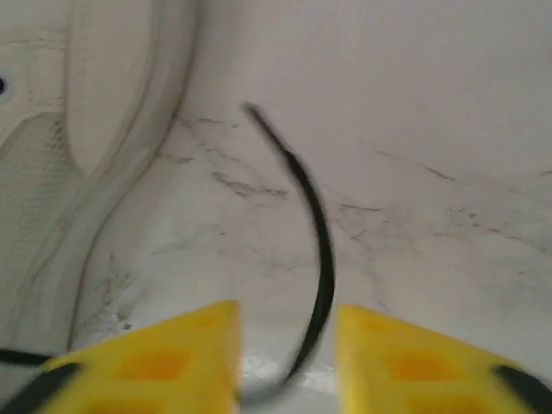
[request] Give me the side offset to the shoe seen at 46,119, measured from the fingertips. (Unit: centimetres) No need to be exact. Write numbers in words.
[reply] Seven centimetres left
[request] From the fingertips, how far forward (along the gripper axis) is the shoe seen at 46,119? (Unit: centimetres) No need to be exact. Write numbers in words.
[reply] Four centimetres
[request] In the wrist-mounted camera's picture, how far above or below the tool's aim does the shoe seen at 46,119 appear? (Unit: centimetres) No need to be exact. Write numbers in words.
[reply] Four centimetres up
